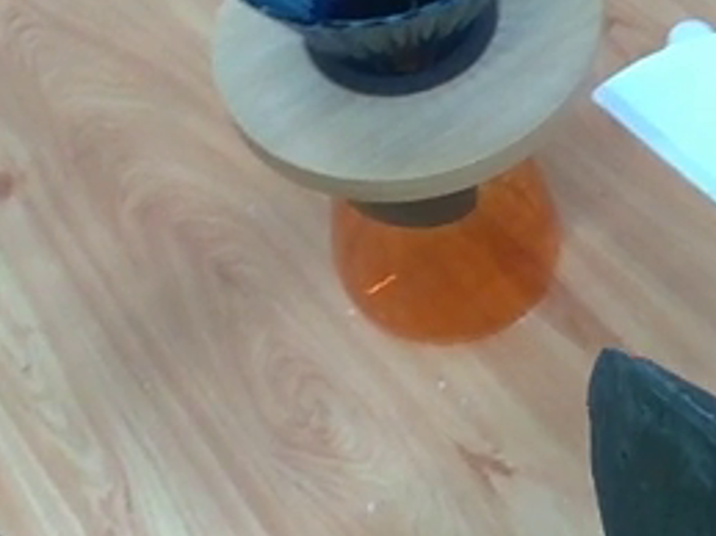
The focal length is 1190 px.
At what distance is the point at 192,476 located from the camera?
0.454m

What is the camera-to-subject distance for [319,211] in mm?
508

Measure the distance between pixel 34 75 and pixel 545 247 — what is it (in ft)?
0.888

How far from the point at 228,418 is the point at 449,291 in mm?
100

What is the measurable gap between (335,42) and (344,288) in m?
0.177

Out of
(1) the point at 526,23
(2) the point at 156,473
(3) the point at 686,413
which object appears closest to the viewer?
(3) the point at 686,413

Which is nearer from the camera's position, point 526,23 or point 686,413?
point 686,413

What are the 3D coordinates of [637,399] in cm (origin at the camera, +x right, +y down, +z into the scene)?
(3.0, 1.4, 13.5)

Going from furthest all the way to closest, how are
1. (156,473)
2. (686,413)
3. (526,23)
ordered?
(156,473), (526,23), (686,413)

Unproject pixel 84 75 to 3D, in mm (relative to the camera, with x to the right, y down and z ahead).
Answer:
(-135, -94, 570)

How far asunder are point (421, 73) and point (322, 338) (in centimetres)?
15.5

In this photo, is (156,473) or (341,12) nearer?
(341,12)

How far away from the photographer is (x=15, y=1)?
606 millimetres

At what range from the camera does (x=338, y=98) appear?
13.93 inches

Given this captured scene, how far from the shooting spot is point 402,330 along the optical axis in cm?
46.3

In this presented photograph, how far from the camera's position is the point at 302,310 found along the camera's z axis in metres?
0.482

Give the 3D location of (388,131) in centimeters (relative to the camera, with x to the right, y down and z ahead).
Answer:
(0.8, -4.0, 34.5)

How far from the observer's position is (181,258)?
0.507m

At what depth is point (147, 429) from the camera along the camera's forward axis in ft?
1.534

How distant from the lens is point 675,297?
0.459 meters

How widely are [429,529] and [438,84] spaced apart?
0.167 m

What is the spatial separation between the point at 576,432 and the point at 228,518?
132 mm
